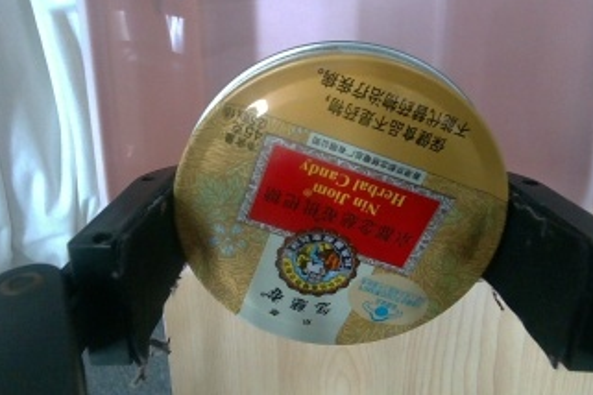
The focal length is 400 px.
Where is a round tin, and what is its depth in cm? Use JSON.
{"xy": [342, 178], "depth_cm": 7.7}
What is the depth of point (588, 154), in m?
0.25
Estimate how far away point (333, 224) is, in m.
0.08
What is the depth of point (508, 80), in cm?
23.6
